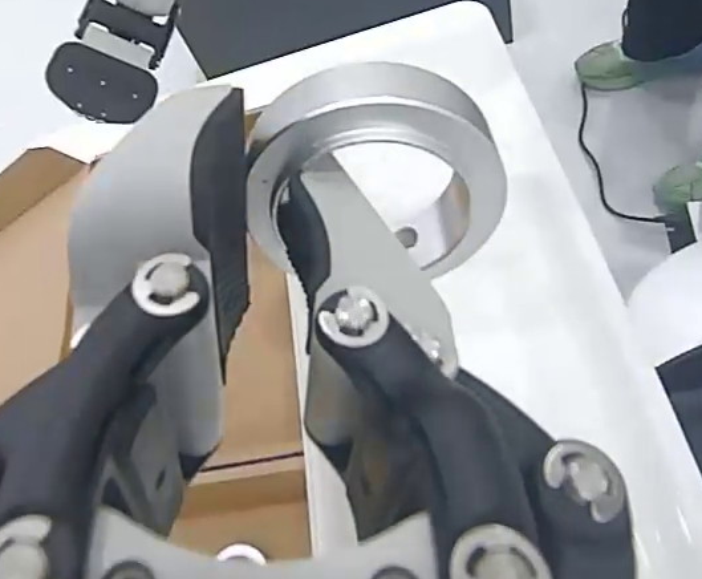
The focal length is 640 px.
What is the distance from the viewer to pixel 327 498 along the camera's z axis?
0.416 metres

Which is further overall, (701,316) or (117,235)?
(701,316)

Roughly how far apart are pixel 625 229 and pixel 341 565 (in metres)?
1.366

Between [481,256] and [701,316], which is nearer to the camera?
[481,256]

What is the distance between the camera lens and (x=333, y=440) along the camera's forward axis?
0.318ft

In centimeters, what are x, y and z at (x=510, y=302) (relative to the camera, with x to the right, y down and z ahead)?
(12.4, 0.8, 53.2)

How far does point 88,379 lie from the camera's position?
0.078m

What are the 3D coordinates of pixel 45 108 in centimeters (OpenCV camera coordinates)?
(-97.3, -56.1, 187.0)

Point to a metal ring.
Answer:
[378, 161]

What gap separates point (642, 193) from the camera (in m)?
1.334

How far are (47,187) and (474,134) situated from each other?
0.639 m

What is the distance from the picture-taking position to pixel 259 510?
50.5 centimetres

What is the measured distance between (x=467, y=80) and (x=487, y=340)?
10.63 inches

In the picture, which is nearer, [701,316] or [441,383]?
[441,383]

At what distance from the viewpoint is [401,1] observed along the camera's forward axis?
1.382 m

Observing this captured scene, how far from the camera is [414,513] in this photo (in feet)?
0.262

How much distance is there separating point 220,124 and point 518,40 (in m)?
1.627

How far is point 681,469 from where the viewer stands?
1.252ft
